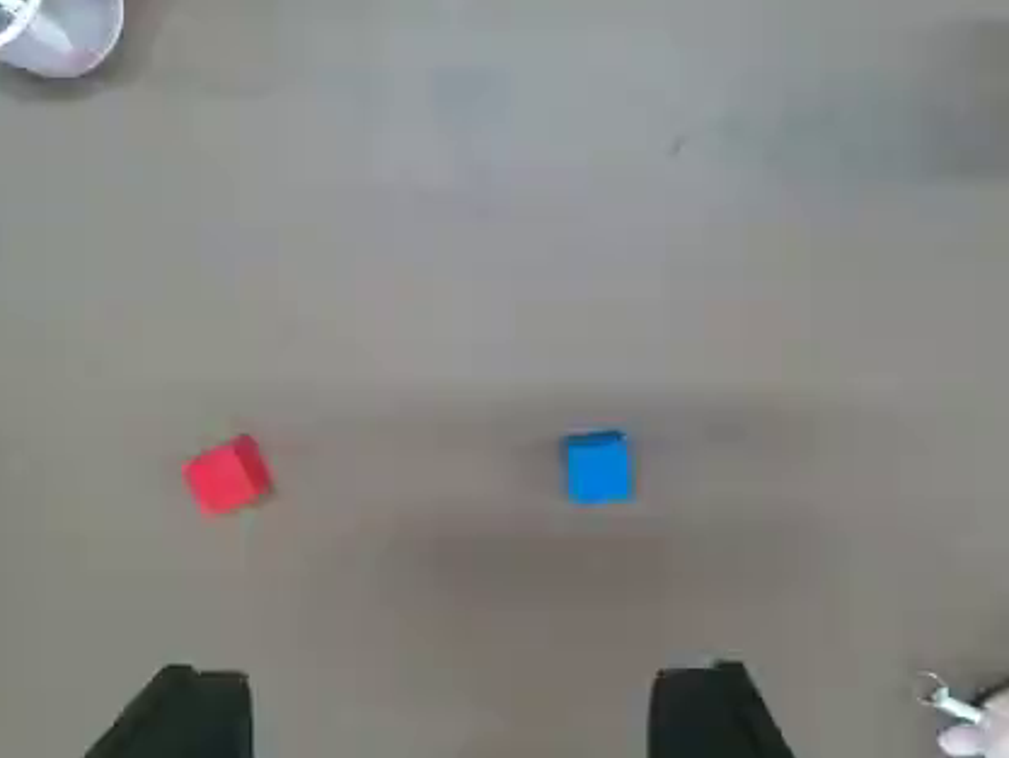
(1) With the gripper opened to 0.1 meters, will the red block @ (226, 475) fit between the fingers? Write 1 for yes and 0 for no.
Solution: 1
(2) What's the range from the camera to the red block @ (226, 475) in m?
Solution: 0.556 meters
(3) What's the distance from my viewpoint to the blue block @ (596, 466) in m?
Solution: 0.553 meters
(4) dist the blue block @ (596, 466) to the red block @ (226, 475) in m?
Solution: 0.220 meters
(5) To pick up the blue block @ (596, 466), how wide is it across in m?
Solution: 0.041 meters
